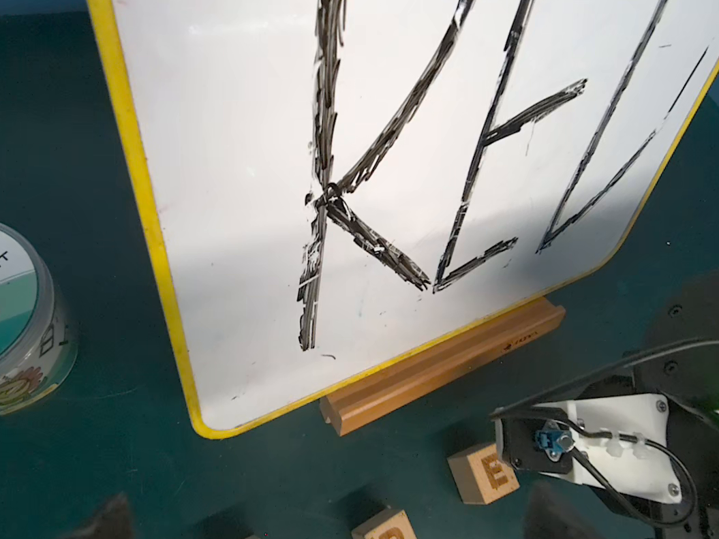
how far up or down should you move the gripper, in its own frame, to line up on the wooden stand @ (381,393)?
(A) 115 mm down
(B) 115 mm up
(A) 115 mm down
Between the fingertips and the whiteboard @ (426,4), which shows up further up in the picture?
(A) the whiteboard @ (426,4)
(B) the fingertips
(A) the whiteboard @ (426,4)
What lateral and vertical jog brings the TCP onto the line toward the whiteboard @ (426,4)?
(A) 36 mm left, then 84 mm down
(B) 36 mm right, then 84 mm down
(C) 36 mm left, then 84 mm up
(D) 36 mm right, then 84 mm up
(D) 36 mm right, then 84 mm up
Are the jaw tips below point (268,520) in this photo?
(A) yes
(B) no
(B) no
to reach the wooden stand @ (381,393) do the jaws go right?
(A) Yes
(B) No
(A) Yes
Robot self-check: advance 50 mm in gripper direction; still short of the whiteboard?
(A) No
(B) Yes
(B) Yes
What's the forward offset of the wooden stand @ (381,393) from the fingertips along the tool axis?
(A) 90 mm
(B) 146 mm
(B) 146 mm
